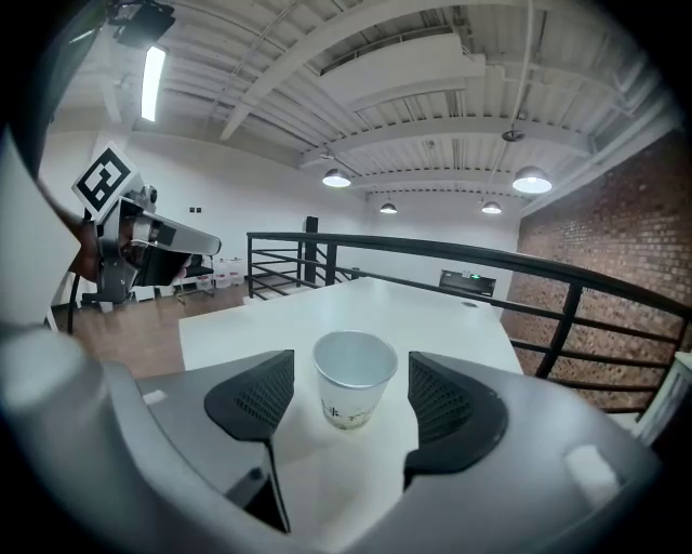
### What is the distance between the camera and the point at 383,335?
0.317 m

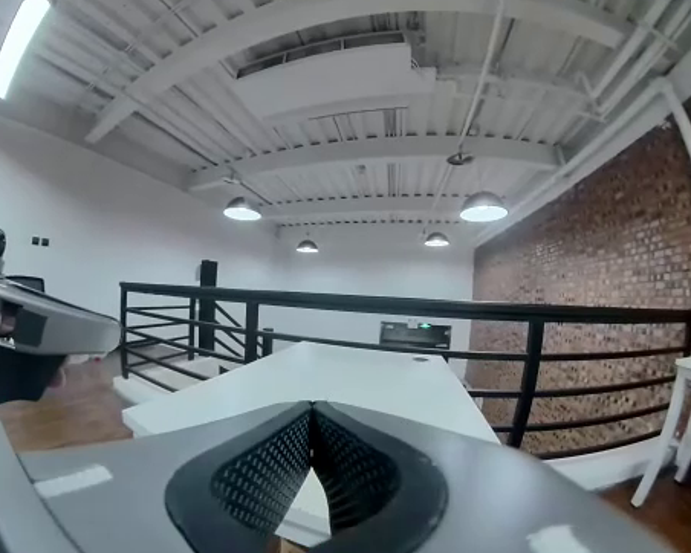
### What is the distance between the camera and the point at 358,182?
4.146 m

